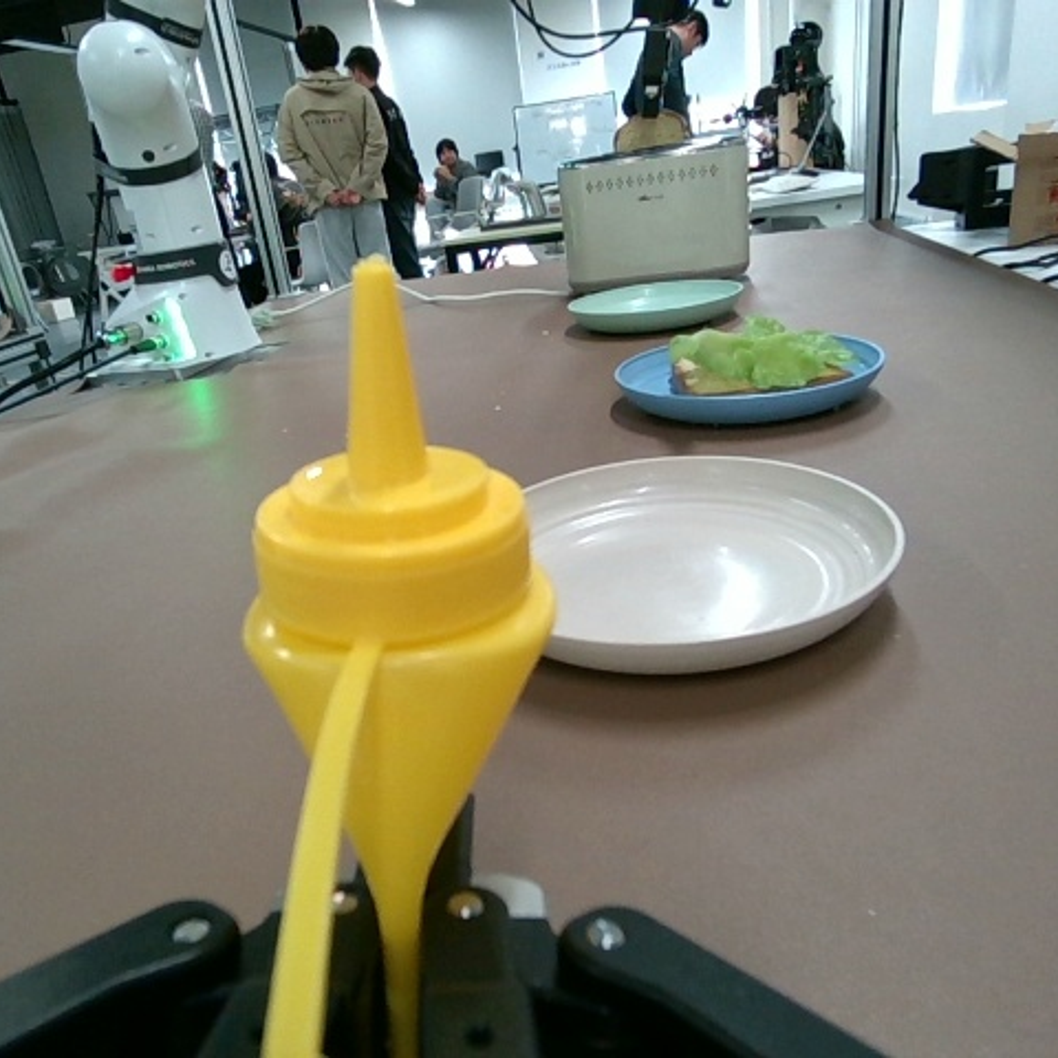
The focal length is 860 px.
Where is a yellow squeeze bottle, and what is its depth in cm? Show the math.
Location: (400, 622)
Edges: (247, 650), (526, 677)
Apparent span = √((526 − 247)² + (677 − 650)²) = 280 px
True span ≈ 3.6 cm
Distance = focal length × true span / apparent span = 860 × 3.6 / 280 = 11.1 cm
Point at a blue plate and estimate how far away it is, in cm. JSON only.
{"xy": [684, 406], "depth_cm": 59.0}
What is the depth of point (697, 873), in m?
0.241
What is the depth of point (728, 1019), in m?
0.094
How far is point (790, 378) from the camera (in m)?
0.595
